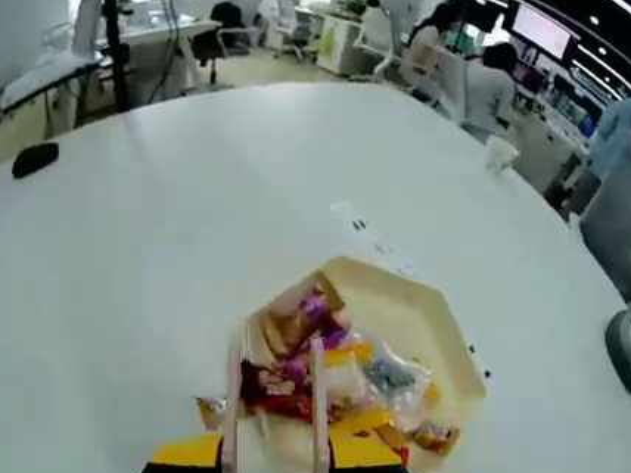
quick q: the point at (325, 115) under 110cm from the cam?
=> yes
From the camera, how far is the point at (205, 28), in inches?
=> 63.4in
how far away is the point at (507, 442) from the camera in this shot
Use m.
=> 0.222m
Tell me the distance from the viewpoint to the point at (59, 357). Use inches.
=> 7.7in
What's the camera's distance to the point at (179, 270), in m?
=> 0.288m
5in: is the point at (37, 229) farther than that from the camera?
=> yes
